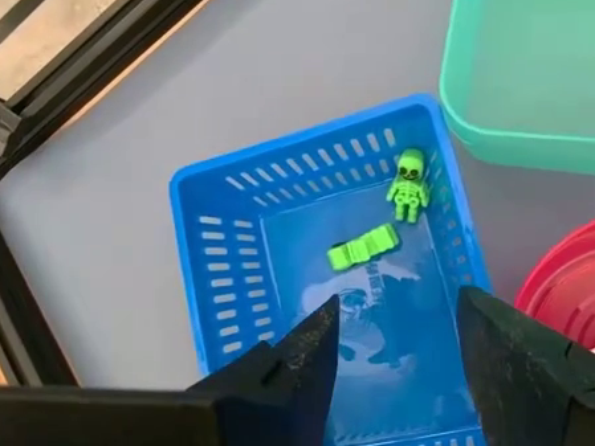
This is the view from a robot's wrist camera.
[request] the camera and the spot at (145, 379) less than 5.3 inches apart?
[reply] No.
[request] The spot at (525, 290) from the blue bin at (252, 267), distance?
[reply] 4.9 inches.
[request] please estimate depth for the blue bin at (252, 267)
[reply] 8.4 inches.
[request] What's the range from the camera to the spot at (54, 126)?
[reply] 11.0 inches.
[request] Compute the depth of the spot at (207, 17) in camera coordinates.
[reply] 10.1 inches.
